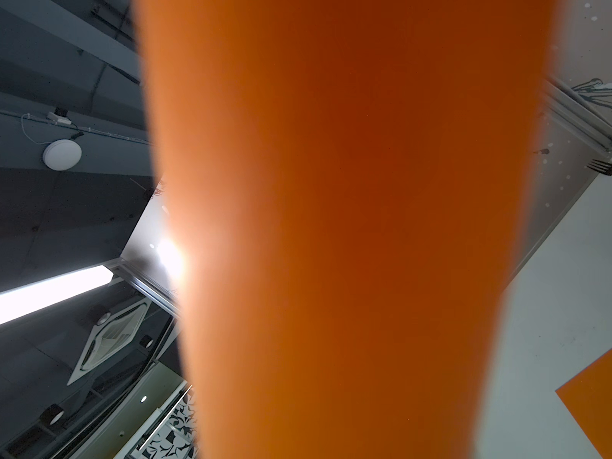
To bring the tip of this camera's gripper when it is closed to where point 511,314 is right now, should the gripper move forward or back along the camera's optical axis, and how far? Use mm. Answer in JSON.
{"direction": "forward", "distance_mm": 448}

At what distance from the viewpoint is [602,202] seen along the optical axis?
491 millimetres

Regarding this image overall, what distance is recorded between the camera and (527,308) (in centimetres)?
51.6

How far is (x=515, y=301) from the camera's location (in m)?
0.554

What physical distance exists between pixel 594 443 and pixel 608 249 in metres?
0.304

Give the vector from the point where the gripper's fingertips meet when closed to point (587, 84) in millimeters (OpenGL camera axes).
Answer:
(618, 350, -434)

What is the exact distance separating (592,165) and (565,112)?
136 millimetres

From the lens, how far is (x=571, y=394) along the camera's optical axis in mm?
366

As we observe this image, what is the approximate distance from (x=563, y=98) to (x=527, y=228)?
0.989ft

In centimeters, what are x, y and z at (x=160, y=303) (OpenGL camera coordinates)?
(-44.6, -21.4, -82.5)

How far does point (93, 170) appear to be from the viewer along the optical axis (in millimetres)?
2284

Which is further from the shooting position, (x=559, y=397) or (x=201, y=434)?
(x=559, y=397)

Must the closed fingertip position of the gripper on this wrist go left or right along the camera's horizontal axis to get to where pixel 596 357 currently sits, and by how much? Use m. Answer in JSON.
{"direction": "right", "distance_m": 0.430}

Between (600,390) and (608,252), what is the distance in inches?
9.17

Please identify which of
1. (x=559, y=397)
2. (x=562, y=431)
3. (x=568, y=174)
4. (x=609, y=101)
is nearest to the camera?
(x=562, y=431)

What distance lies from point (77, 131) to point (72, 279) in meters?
1.919

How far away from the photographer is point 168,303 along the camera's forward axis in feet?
2.726

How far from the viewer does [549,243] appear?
55.6 cm

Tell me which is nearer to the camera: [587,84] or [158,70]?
[158,70]

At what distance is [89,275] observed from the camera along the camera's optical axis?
71.7cm

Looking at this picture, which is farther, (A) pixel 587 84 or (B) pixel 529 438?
(A) pixel 587 84

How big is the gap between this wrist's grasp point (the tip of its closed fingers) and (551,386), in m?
0.529

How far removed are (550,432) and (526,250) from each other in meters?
0.430

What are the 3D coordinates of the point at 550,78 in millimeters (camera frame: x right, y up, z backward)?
(585, 336, -574)

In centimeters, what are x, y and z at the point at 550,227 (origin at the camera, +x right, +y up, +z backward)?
(63.2, 0.6, -62.6)

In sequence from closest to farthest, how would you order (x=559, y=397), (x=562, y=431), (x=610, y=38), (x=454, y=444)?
(x=454, y=444)
(x=562, y=431)
(x=559, y=397)
(x=610, y=38)

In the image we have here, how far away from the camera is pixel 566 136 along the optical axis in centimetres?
60.6
